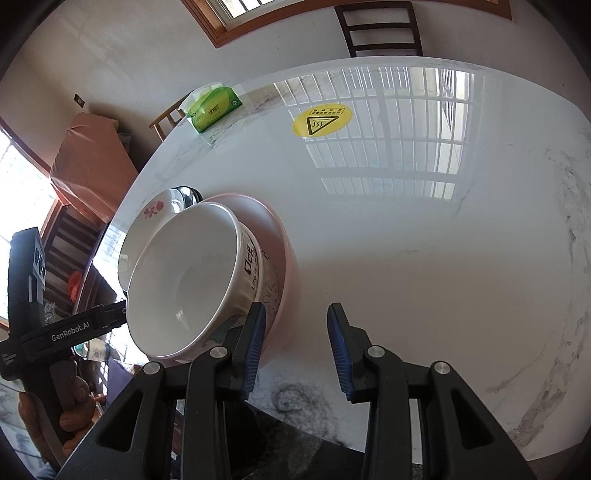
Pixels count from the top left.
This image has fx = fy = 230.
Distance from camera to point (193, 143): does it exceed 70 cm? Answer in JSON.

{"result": false}

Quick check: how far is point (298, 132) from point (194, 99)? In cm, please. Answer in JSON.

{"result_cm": 34.5}

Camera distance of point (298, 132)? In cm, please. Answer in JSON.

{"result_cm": 31.3}

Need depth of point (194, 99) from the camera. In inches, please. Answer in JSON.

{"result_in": 17.1}

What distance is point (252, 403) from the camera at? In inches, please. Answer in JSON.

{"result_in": 6.7}

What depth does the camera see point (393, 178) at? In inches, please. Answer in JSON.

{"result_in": 8.5}

